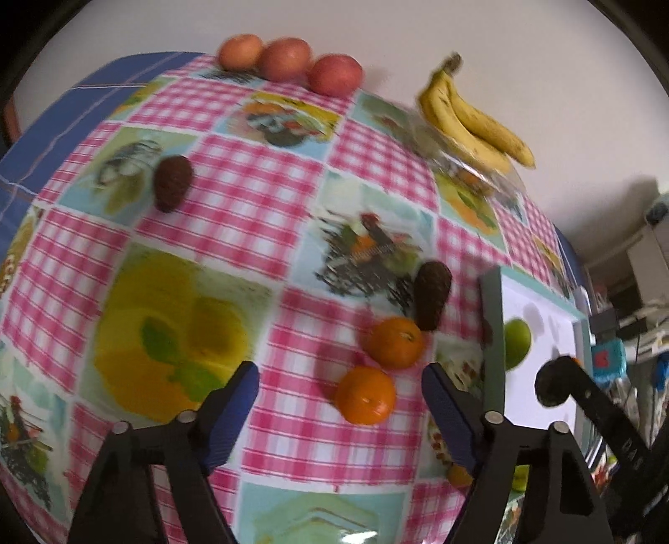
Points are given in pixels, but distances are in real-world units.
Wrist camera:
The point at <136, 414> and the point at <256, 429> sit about 7.6 centimeters from each other.
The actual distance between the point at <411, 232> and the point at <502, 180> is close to 17.8 centimeters.
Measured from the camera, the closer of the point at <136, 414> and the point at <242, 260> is the point at <136, 414>.
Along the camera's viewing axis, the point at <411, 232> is 22.5 centimeters out.
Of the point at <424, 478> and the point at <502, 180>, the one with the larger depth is the point at <502, 180>.
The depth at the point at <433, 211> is 24.4 centimeters.
